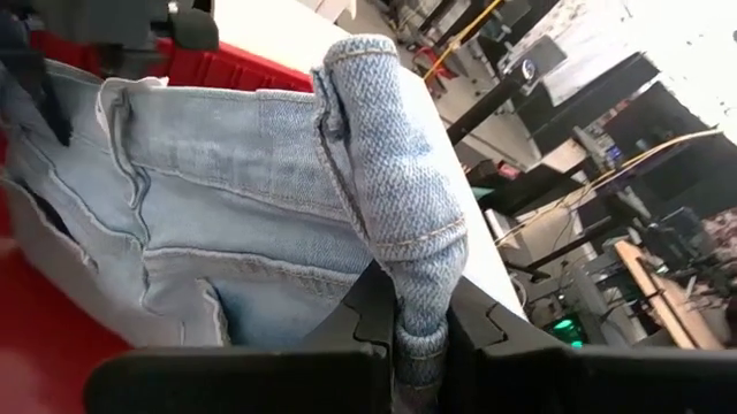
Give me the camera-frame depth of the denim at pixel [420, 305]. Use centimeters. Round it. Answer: It's roughly 8cm from the lens.
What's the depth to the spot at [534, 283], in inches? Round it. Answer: Its depth is about 96in.
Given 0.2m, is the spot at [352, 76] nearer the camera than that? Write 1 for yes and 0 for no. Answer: 1
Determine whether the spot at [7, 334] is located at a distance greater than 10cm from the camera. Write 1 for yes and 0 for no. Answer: 1
